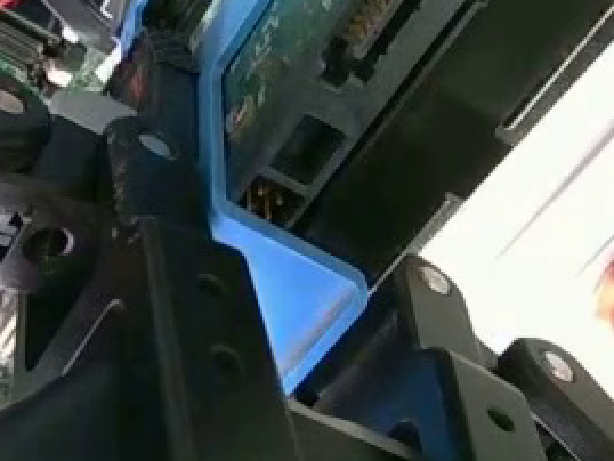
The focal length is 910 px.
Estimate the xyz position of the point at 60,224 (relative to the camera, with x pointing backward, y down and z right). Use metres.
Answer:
(-0.102, -0.001, -0.028)

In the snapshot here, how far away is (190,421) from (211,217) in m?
0.04

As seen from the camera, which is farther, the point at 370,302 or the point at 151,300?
the point at 370,302

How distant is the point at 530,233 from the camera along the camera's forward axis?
46.1cm

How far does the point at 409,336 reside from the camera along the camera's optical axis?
11.1 cm

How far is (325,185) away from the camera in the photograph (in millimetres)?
137

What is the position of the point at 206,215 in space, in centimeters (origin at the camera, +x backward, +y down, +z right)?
(-11.2, -0.2, -1.3)

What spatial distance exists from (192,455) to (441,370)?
1.56 inches

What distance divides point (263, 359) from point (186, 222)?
0.03 meters

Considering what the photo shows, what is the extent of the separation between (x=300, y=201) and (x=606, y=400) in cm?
4.9

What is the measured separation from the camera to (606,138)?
435 mm

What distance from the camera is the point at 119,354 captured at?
84 millimetres

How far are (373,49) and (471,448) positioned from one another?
0.202 feet

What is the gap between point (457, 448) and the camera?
0.09 meters

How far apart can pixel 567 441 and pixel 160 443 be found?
61mm

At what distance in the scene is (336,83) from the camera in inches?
5.17

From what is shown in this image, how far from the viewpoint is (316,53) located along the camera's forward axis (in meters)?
0.13

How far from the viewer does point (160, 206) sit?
0.11 m

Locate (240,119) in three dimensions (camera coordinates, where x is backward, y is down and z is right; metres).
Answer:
(-0.138, -0.017, -0.010)
